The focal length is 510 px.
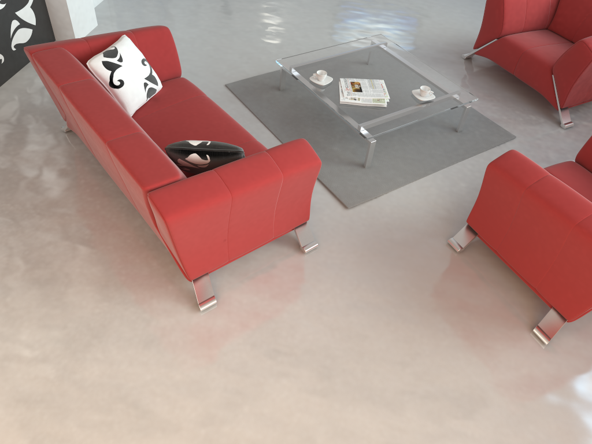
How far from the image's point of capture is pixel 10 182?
328cm

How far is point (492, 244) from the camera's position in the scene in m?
3.01

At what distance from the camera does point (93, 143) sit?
9.25 feet

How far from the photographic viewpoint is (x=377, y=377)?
2.53 meters

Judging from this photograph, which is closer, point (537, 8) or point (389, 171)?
point (389, 171)

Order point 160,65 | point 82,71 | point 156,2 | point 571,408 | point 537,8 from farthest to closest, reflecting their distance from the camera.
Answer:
point 156,2, point 537,8, point 160,65, point 82,71, point 571,408

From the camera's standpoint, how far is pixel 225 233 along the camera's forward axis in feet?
8.58

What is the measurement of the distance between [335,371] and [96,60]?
7.42 ft

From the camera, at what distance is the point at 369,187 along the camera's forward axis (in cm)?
351

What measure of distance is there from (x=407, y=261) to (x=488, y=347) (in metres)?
0.67

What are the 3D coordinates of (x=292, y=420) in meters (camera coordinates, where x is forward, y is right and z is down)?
(2.35, -0.01, 0.91)

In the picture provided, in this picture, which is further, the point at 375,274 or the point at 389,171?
the point at 389,171

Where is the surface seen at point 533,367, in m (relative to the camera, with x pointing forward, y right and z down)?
(2.64, 1.22, 0.75)

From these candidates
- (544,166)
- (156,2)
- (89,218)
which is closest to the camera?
(89,218)

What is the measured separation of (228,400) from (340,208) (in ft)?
4.79

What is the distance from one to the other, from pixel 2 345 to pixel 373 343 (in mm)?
1841

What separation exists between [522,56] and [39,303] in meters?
4.08

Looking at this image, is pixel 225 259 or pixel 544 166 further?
pixel 544 166

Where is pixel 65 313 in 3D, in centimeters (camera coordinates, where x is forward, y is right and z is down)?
(265, -119, 47)

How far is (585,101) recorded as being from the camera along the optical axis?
4346 millimetres

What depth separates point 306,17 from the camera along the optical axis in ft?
17.5

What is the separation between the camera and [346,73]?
13.1 feet

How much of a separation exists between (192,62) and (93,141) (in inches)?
77.5
